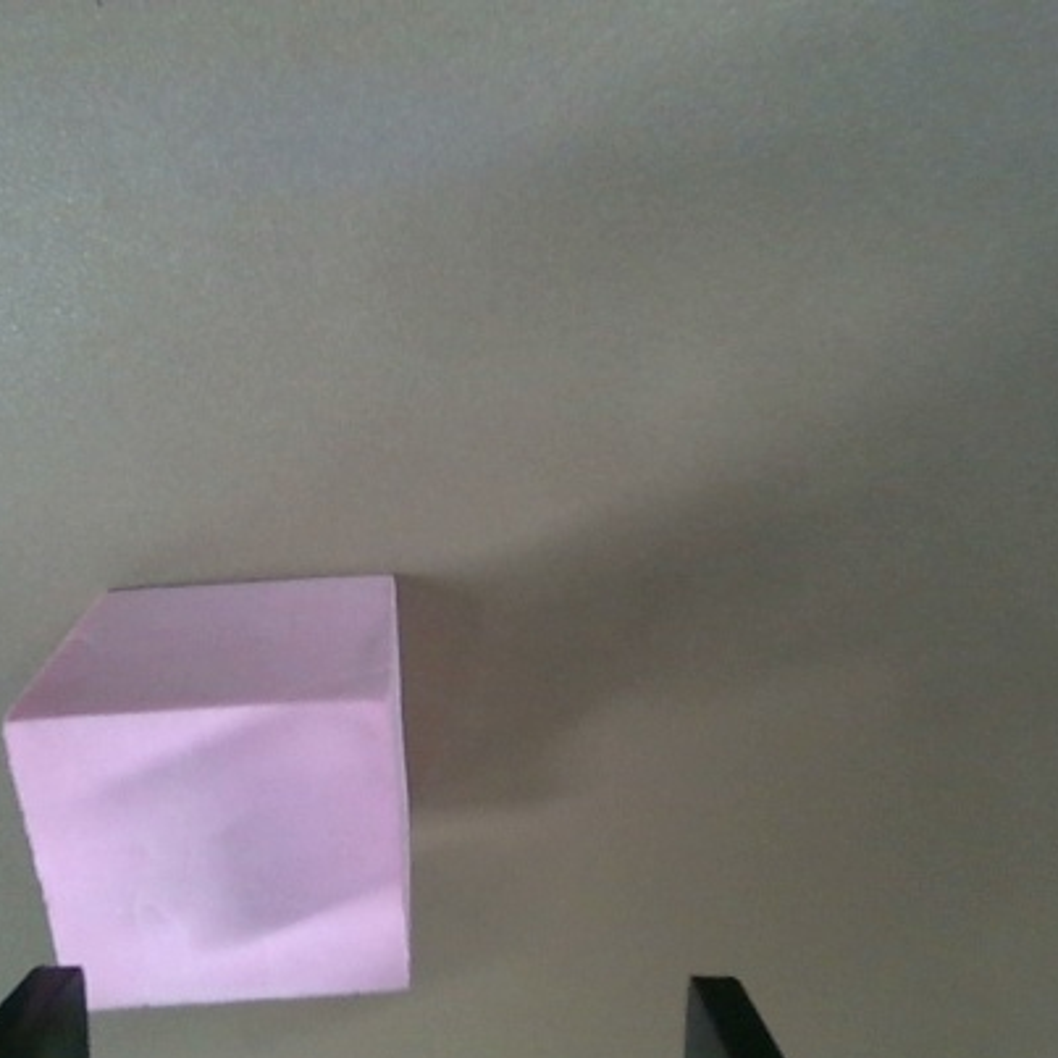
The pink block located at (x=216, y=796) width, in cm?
Looks like 6.2 cm.

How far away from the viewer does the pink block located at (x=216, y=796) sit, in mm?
163 mm.

